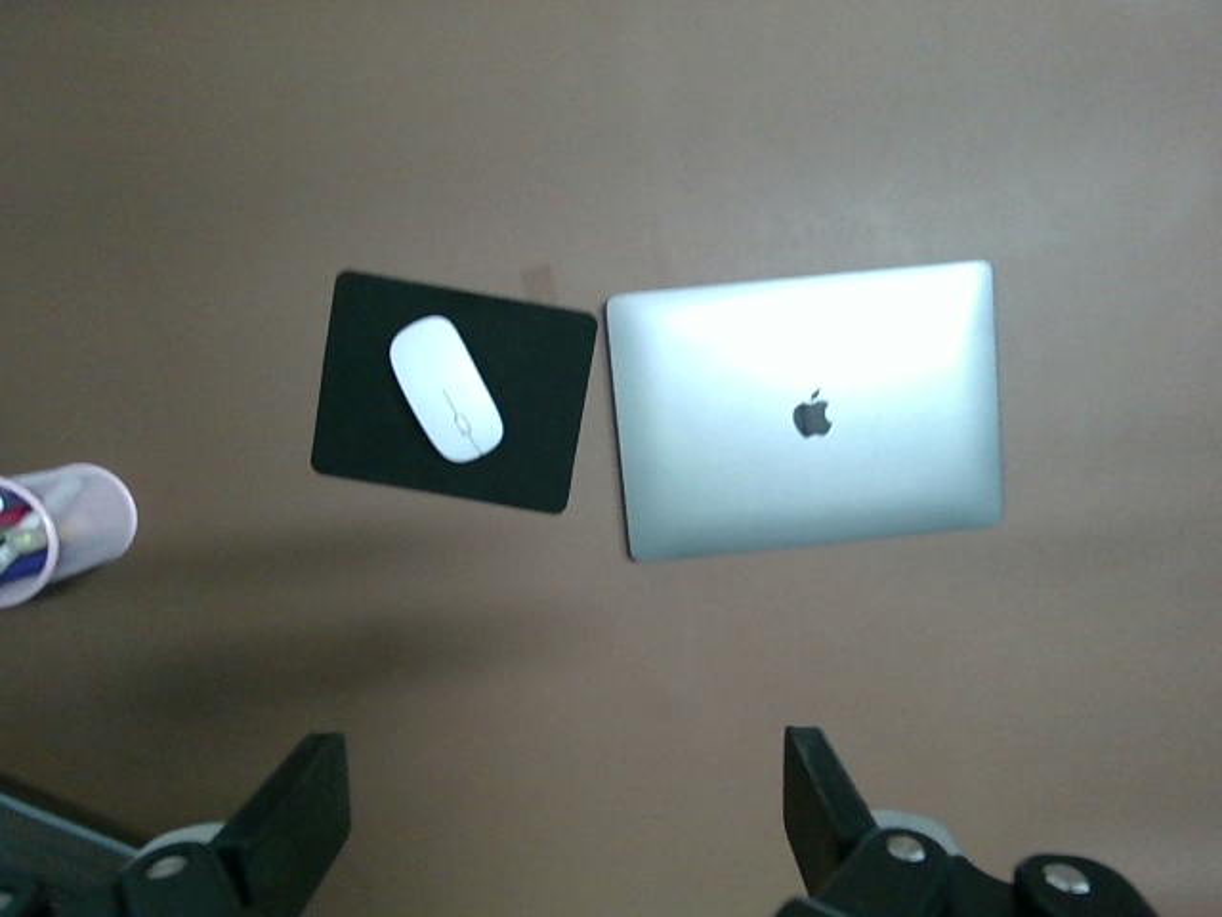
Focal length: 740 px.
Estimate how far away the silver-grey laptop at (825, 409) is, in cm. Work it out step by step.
True size: about 30.3 cm
Edge pixels: (617, 429), (997, 393)
Size in pixels = sqrt((997 - 617)^2 + (429 - 393)^2) = 382 px
Distance = focal length * true size / size in pixels = 740 * 30.3 / 382 = 58.7 cm
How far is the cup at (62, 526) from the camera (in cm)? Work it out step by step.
True size: about 8.0 cm
Edge pixels: (51, 470), (72, 575)
Size in pixels = sqrt((72 - 51)^2 + (575 - 470)^2) = 107 px
Distance = focal length * true size / size in pixels = 740 * 8.0 / 107 = 55.3 cm
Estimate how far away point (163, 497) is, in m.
0.586
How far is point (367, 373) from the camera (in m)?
0.578
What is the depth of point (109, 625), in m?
0.597
